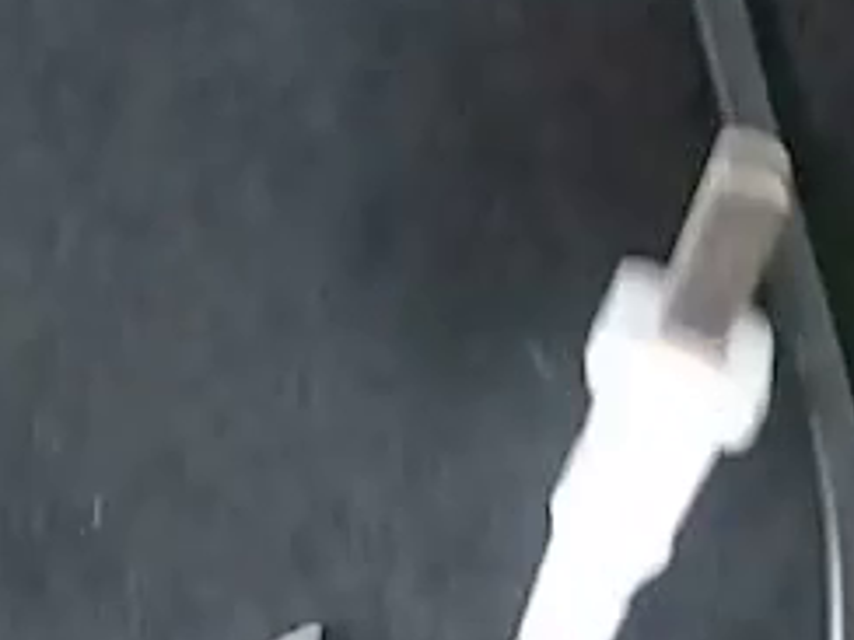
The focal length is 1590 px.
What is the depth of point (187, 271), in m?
0.151
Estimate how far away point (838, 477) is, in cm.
14.8
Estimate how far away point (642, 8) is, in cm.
14.1
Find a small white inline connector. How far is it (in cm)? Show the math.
Pixel: (680, 337)
Edges: (589, 410), (738, 448)
Span in the image = √((738 - 589)² + (448 - 410)²) = 154 px
Actual span ≈ 1.4 cm
Depth = focal length × actual span / span in the image = 1590 × 1.4 / 154 = 14.5 cm
